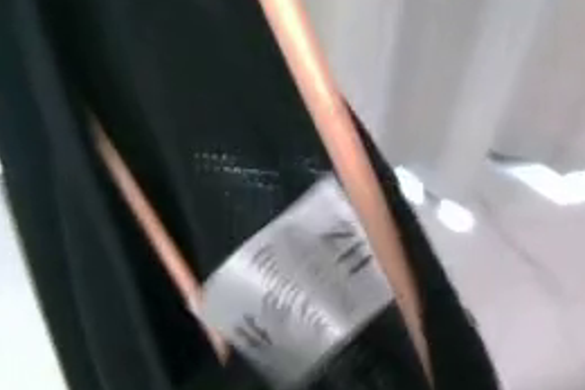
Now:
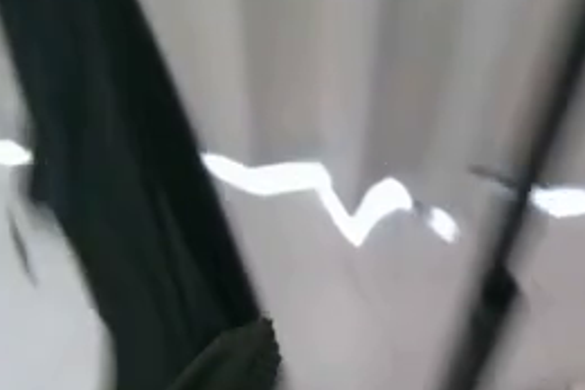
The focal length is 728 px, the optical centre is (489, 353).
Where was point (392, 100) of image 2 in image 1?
[408, 95]
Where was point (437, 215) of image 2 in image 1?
[446, 205]
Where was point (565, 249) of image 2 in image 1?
[582, 238]
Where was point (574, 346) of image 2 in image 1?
out of view
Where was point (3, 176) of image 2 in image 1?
out of view
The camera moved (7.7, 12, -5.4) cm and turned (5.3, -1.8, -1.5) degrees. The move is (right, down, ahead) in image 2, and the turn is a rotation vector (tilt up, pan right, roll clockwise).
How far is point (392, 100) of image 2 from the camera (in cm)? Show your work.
Same point in image 1: (408, 95)
Lens distortion: small
Corrected for the turn = (408, 95) rotated by (-5.3, 1.8, 1.5) degrees = (439, 168)
Disparity in y = 168 − 100 = 68 px
Pixels from centre = 168 − 353 = -185 px
Depth = (focal length × move down − pixels from centre × move ahead) / disparity = (728 × 12 − (-185) × (-5.4)) / 68 = (8736 − 999) / 68 = 7737 / 68 = 113.8 cm
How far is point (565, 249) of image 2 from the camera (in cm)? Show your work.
Same point in image 1: (582, 238)
Lens distortion: small
Corrected for the turn = (582, 238) rotated by (-5.3, 1.8, 1.5) degrees = (606, 309)
Disparity in y = 309 − 249 = 60 px
Pixels from centre = 309 − 353 = -44 px
Depth = (focal length × move down − pixels from centre × move ahead) / disparity = (728 × 12 − (-44) × (-5.4)) / 60 = (8736 − 237.6) / 60 = 8498.4 / 60 = 141.6 cm
